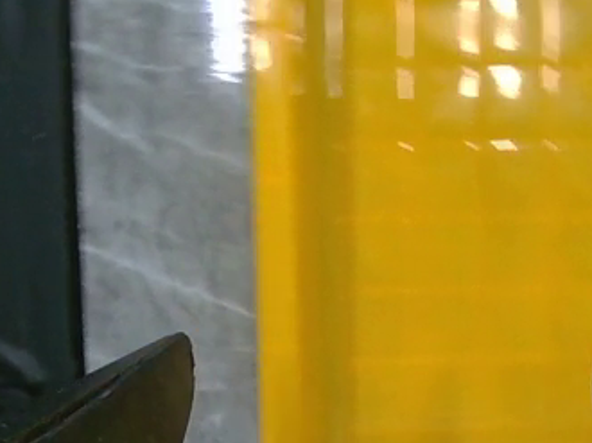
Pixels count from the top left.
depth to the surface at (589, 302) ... 25.5cm
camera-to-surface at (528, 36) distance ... 25.6cm
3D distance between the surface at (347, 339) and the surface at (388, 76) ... 10.0cm
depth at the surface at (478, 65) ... 25.8cm
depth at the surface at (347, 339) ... 26.9cm
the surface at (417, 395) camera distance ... 26.6cm
